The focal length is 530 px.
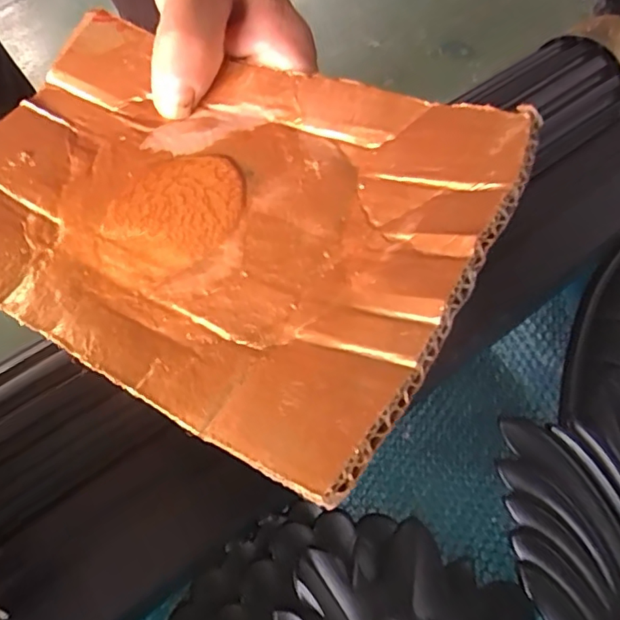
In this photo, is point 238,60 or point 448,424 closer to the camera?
point 238,60

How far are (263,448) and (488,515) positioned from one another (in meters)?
0.56

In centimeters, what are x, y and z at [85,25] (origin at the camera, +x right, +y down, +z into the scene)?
(-8.6, -10.9, 18.8)

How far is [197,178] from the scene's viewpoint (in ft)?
0.52

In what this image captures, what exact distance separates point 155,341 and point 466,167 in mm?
91

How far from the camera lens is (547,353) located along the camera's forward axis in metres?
0.66

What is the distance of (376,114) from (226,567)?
235mm

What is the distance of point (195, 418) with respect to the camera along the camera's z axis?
0.391 ft

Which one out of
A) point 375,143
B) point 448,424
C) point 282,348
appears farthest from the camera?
point 448,424

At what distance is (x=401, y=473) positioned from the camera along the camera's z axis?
0.64 meters

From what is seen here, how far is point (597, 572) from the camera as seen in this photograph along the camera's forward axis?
28.6 cm

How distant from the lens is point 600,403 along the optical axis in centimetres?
32.9

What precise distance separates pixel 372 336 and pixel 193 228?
65 millimetres

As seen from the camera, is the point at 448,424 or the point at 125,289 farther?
the point at 448,424

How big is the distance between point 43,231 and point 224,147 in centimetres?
6.3

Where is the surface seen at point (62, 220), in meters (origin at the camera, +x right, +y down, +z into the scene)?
(-0.079, -0.029, 0.161)

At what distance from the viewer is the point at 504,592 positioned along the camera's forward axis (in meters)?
0.28

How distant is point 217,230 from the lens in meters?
0.15

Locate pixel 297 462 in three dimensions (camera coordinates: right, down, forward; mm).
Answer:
(-3, 28, 101)

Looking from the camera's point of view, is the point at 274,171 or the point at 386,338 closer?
the point at 386,338

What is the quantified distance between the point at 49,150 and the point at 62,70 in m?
0.04

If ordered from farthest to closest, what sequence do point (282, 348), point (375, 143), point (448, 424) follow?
point (448, 424) > point (375, 143) > point (282, 348)

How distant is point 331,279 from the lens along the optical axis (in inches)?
5.29
